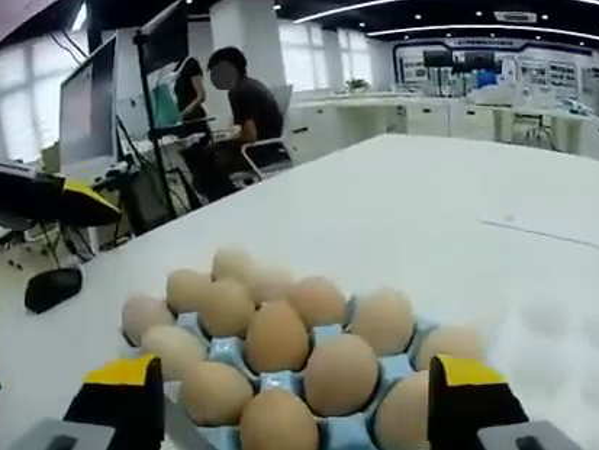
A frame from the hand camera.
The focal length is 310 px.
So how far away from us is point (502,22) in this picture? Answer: The z-distance from the camera to point (502,22) is 4.115 m.
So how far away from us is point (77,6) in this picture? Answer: The z-distance from the camera to point (77,6) is 2.317 m.
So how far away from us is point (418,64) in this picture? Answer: The z-distance from the camera to point (418,64) is 5.471 m.
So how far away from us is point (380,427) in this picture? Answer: The z-distance from the camera to point (380,427) is 0.123 m.
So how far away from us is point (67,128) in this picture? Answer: The z-distance from the camera to point (67,128) is 0.558 m.
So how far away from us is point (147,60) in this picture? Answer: The z-distance from the camera to point (147,60) is 1.390 m.
